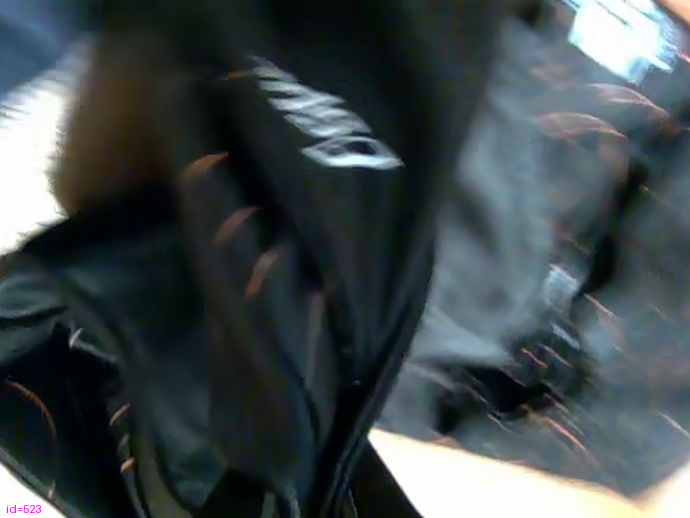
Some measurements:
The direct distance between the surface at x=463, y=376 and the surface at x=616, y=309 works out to 7.9 centimeters.
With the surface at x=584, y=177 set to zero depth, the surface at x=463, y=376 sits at 4.7 centimeters.
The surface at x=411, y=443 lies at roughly 27.7 centimeters from the camera.
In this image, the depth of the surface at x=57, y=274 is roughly 15.4 centimeters.
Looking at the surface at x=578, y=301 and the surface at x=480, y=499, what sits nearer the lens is the surface at x=578, y=301.
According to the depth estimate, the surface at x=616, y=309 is 25.1 centimeters from the camera.
